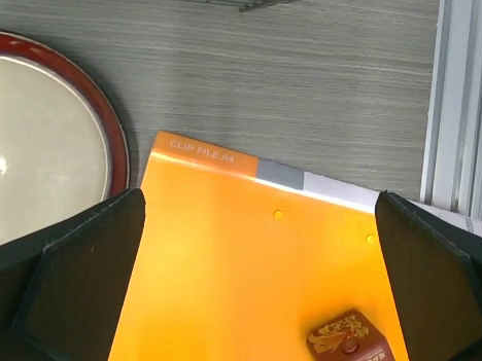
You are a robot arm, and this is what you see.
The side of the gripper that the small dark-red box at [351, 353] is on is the right.
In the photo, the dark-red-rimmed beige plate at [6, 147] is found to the left of the gripper.
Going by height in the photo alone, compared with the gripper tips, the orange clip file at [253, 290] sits lower.
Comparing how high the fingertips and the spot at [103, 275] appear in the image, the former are higher.
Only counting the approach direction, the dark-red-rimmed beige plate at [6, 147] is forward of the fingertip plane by 4in.
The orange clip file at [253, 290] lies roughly 9in from the fingertips.
